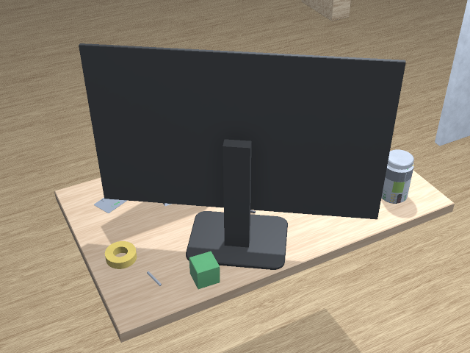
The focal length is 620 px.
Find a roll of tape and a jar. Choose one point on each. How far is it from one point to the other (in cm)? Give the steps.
Roll of tape: pixel (120, 260), depth ≈ 134.9 cm
Jar: pixel (398, 176), depth ≈ 147.1 cm
Offset across the image ≈ 65.8 cm
Depth offset = 147.1 − 134.9 = 12.2 cm
Distance = √(offset across the image² + depth offset²) = √(65.8² + 12.2²) = 66.9 cm
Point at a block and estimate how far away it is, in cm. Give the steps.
Location: (204, 270)
Edges: (200, 255), (209, 286)
Size in pixels = √((209 − 200)² + (286 − 255)²) = 32 px
Real size ≈ 6.8 cm
Distance = focal length × real size / size in pixels = 620 × 6.8 / 32 = 131.8 cm
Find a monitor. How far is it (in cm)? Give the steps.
Location: (242, 138)
Edges: (96, 152), (386, 167)
Size in pixels = √((386 − 96)² + (167 − 152)²) = 290 px
Real size ≈ 59.9 cm
Distance = focal length × real size / size in pixels = 620 × 59.9 / 290 = 128.1 cm
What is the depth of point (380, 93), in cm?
115.2
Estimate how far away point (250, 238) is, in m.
1.416
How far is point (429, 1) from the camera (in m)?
4.818
